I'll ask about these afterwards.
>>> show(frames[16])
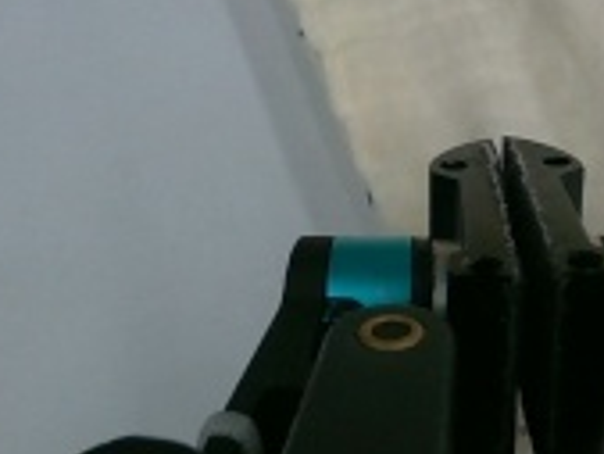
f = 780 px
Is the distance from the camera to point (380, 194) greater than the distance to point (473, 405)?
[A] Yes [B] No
A
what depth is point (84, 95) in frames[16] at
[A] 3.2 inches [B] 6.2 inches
B
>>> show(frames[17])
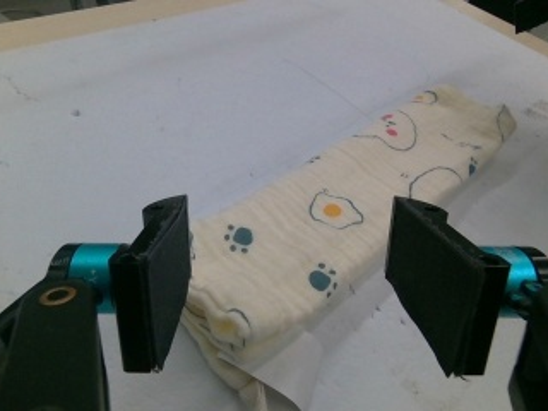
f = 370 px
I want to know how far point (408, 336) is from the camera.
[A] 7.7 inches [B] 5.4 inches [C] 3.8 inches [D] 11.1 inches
A
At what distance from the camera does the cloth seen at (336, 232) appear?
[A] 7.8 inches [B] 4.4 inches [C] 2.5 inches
A
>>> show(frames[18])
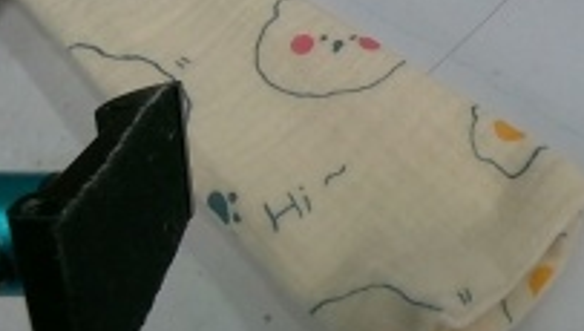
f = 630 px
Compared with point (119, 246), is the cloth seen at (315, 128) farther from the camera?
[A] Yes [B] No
A
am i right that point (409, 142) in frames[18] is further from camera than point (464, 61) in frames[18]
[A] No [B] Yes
A
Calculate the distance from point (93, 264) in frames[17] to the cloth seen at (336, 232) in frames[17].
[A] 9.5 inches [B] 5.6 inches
B
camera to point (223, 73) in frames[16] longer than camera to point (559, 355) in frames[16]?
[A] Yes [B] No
A
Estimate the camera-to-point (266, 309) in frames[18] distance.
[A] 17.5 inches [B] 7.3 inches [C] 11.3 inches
B
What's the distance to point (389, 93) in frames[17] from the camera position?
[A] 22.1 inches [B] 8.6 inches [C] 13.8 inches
C
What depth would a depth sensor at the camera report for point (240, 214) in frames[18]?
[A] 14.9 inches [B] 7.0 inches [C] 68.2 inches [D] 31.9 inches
B
